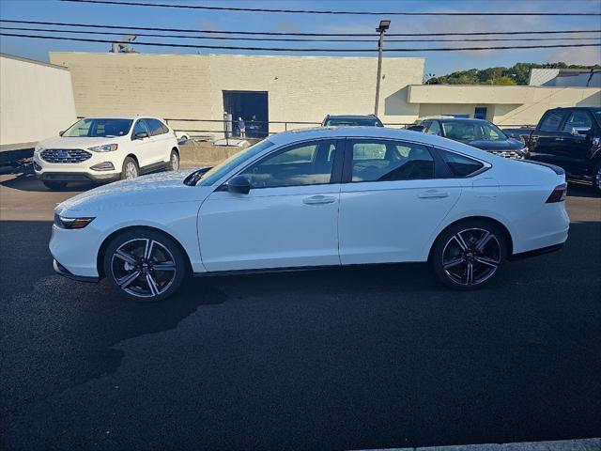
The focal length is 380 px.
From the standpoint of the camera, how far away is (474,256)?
385 cm

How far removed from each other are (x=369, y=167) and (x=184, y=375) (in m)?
2.44

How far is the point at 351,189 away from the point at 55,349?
2808 mm

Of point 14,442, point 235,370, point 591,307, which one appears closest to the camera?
point 14,442

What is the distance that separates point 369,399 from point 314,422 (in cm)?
41

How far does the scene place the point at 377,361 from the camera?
2.82 meters

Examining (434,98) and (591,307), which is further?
(434,98)

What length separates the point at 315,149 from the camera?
146 inches

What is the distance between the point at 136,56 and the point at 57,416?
33510mm

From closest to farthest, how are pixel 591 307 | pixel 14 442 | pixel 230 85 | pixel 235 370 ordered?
pixel 14 442 → pixel 235 370 → pixel 591 307 → pixel 230 85

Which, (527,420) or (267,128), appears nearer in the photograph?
(527,420)

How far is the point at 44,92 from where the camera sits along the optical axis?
39.1 feet

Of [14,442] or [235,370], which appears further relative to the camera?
[235,370]

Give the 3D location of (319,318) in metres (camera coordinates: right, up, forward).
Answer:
(0.17, -0.84, 3.40)

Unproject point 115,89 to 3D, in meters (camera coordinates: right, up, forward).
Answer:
(-15.26, 11.17, 31.05)

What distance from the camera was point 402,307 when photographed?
141 inches

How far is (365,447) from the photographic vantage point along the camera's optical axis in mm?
2082

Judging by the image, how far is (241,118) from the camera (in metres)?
36.0

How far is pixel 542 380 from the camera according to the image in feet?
8.56

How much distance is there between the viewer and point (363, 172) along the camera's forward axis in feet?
12.0

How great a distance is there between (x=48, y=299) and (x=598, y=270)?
6.05m

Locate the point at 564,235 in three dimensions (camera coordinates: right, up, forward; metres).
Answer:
(2.78, -0.10, 3.96)

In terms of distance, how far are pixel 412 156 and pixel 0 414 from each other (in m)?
3.76
